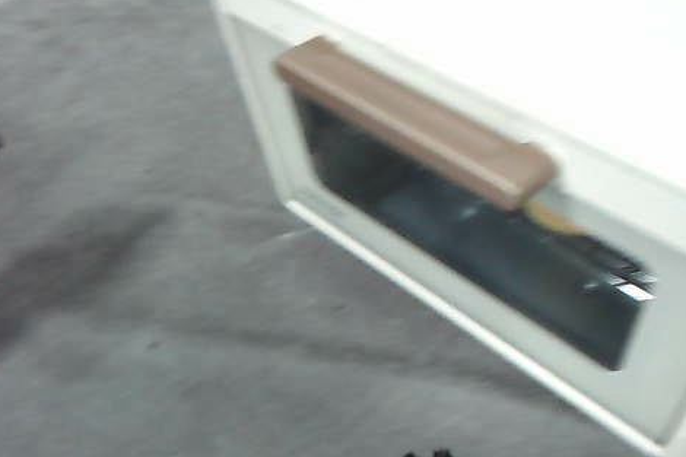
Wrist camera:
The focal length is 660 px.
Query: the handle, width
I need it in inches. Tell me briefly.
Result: Best guess: 1 in.
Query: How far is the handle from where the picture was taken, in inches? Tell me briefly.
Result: Roughly 10 in from the viewpoint.
